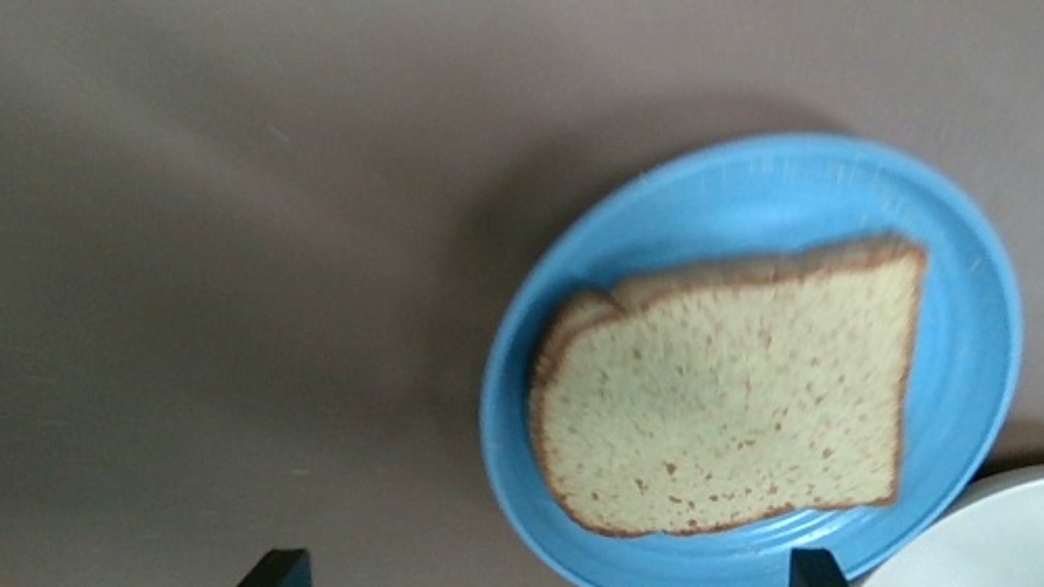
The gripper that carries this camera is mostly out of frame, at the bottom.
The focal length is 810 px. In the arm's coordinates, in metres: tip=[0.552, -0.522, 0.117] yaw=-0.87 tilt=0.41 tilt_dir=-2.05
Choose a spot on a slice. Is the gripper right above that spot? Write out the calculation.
Slice: pixel (725, 395)
Going straight down, the gripper lands at: (516, 321)
Offset right in the picture ≈ 0.065 m
Offset up in the picture ≈ -0.030 m
Picture right, in the arm's axes = (cos(yaw), sin(yaw)) = (cos(-0.87), sin(-0.87)) = (0.645, -0.764)
Picture up, in the arm's axes = (-sin(yaw), cos(yaw)) = (0.764, 0.645)
Move = offset right × picture right + offset up × picture up = 0.065 × (0.645, -0.764) + (-0.030) × (0.764, 0.645) = (0.019, -0.069) m
Target = tip + move = (0.552, -0.522) + (0.019, -0.069) = (0.571, -0.591) m
Length of the move = √(0.019² + (-0.069)²) = 0.072 m
Lined up (within 0.02 m)? 0.072 ≥ 0.02, so no
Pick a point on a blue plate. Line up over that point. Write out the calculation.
Blue plate: pixel (767, 193)
Going straight down, the gripper lands at: (516, 321)
Offset right in the picture ≈ 0.080 m
Offset up in the picture ≈ 0.033 m
Picture right, in the arm's axes = (cos(yaw), sin(yaw)) = (cos(-0.87), sin(-0.87)) = (0.645, -0.764)
Picture up, in the arm's axes = (-sin(yaw), cos(yaw)) = (0.764, 0.645)
Move = offset right × picture right + offset up × picture up = 0.080 × (0.645, -0.764) + 0.033 × (0.764, 0.645) = (0.077, -0.040) m
Target = tip + move = (0.552, -0.522) + (0.077, -0.040) = (0.629, -0.562) m
Length of the move = √(0.077² + (-0.040)²) = 0.087 m
Already lined up (within 0.02 m)? 0.087 ≥ 0.02, so no
